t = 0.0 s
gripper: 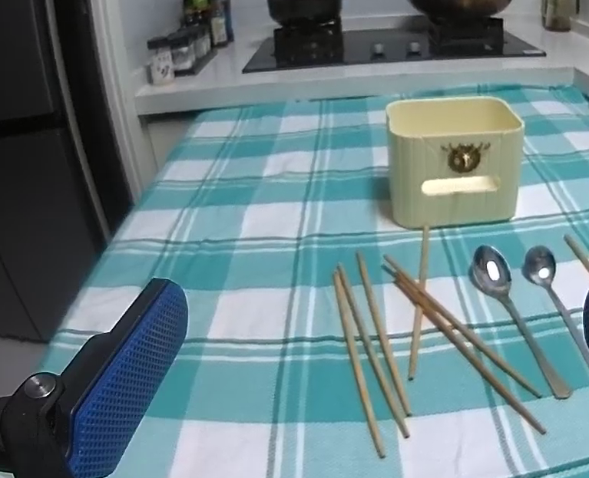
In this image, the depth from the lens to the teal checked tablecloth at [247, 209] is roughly 0.66 m.
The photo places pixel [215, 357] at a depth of 0.44 m.
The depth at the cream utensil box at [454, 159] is 0.51 m.
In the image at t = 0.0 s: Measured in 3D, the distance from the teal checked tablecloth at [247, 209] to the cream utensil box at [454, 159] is 0.29 m.
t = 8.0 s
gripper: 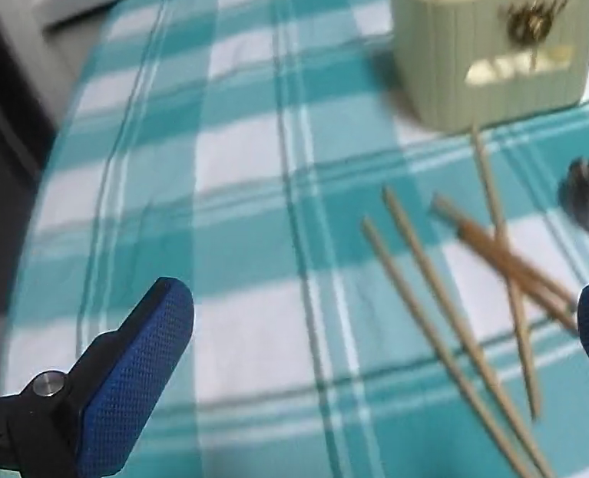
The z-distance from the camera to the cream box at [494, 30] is 0.28 m.
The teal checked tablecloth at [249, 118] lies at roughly 0.43 m from the camera.
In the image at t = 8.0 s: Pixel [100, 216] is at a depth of 0.40 m.
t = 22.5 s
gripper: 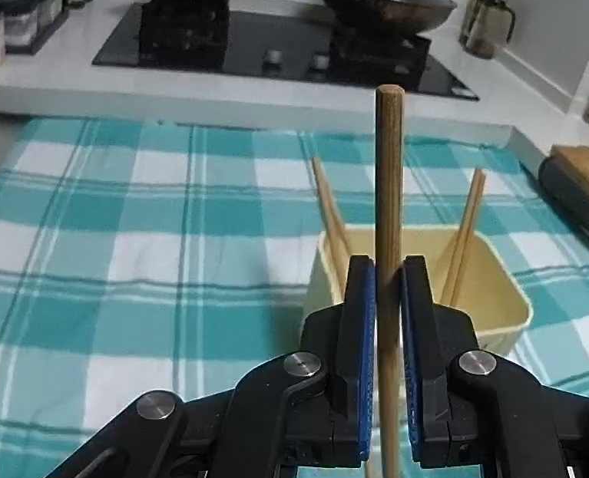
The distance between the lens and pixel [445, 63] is 1.05 m.
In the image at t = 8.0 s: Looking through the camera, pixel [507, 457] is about 0.22 m away.
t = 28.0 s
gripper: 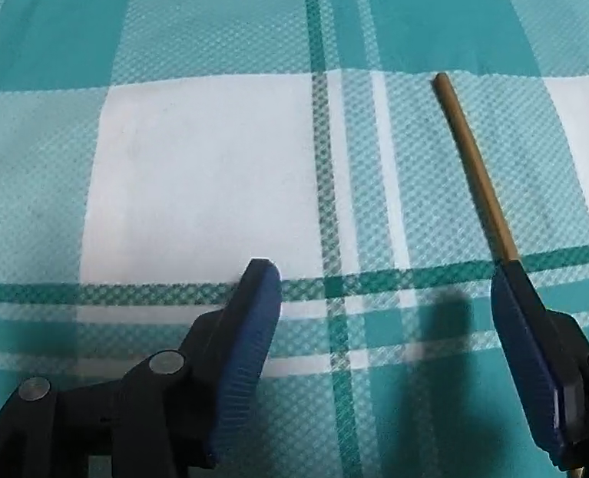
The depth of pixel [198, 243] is 0.14 m.
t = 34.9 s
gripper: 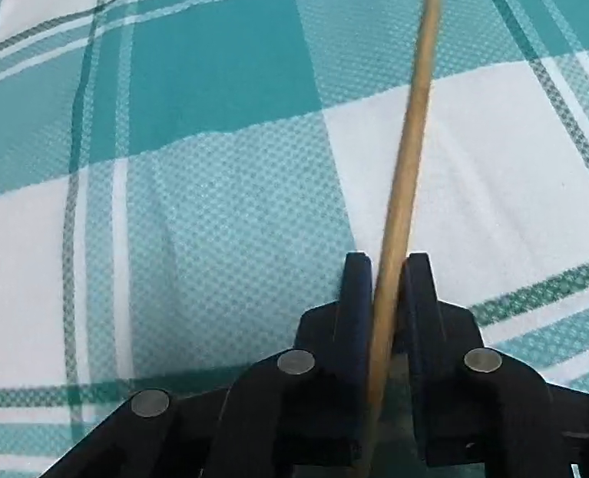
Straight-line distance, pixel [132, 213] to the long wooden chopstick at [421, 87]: 0.10 m.
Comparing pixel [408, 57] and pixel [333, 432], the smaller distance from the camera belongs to pixel [333, 432].
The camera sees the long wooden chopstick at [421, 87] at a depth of 0.15 m.
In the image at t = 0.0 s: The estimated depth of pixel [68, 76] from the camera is 0.94 m.
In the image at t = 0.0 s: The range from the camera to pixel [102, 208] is 1.13 m.
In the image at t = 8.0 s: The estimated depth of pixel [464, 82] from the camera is 0.32 m.
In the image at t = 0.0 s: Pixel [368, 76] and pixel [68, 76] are 0.68 m apart.
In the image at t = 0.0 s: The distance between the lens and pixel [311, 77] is 0.99 m.
